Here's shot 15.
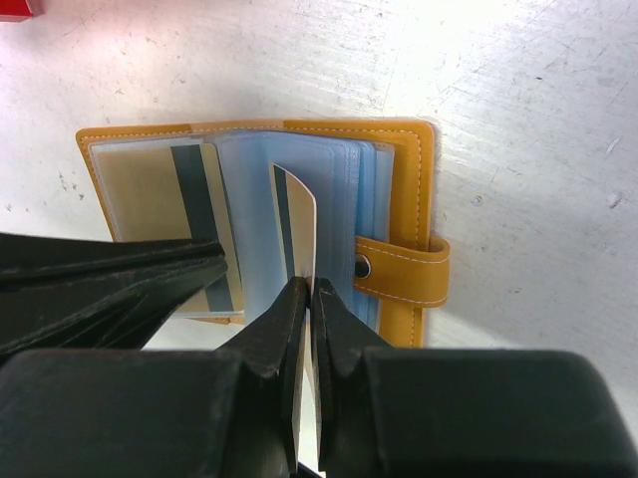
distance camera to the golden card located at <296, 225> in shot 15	151 millimeters.
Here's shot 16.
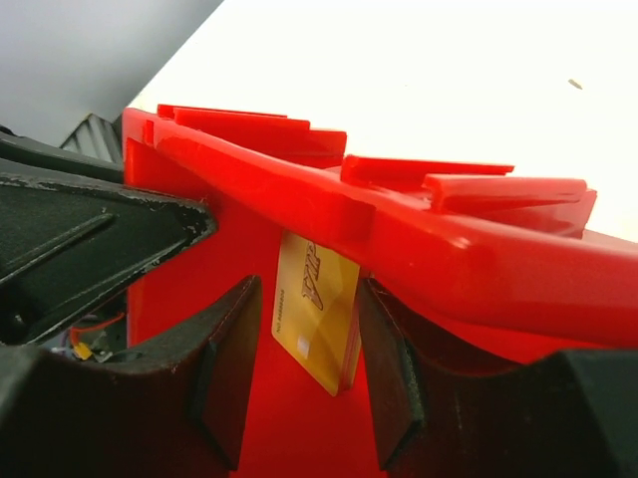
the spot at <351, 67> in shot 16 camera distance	366 millimeters.
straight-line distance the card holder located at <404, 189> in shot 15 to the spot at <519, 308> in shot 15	60 millimeters.
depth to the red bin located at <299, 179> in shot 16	76 millimeters.
